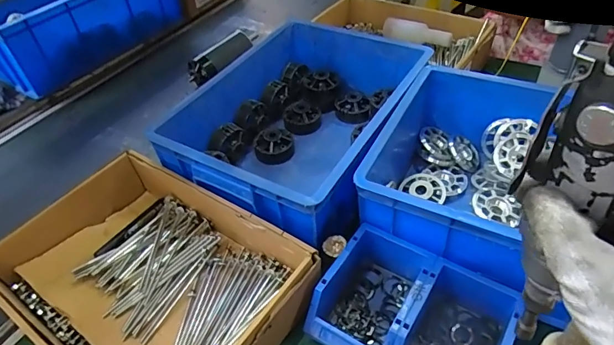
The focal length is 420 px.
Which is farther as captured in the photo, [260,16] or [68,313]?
[260,16]

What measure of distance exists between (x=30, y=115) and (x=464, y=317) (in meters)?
1.002

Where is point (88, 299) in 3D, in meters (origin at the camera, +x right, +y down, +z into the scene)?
(-0.281, 0.164, 0.543)

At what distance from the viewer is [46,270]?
1.926 feet

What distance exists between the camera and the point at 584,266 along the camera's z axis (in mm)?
190

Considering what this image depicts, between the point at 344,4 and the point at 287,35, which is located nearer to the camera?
the point at 287,35

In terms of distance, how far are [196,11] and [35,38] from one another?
474mm

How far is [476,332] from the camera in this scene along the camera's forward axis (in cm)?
50.8

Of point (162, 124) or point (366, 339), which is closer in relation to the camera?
point (366, 339)

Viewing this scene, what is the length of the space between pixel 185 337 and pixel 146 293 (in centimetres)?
8.4

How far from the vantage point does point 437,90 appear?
72.1 centimetres

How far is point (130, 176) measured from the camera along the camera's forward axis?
2.237 ft

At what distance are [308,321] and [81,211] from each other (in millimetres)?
385

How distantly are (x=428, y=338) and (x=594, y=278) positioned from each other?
0.367 metres

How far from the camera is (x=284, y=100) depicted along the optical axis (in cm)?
82.5

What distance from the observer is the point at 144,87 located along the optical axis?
105.7 centimetres

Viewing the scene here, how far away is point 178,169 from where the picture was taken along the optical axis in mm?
633

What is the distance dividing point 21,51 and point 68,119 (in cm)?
17.2

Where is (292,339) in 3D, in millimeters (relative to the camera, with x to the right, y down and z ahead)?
(-18, 210, 532)

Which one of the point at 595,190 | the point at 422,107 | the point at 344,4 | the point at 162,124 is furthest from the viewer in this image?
the point at 344,4

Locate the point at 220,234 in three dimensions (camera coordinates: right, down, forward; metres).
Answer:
(-0.128, 0.091, 0.622)

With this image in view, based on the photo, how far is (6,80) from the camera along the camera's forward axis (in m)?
1.029

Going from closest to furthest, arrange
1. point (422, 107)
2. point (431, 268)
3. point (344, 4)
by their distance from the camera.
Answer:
point (431, 268)
point (422, 107)
point (344, 4)
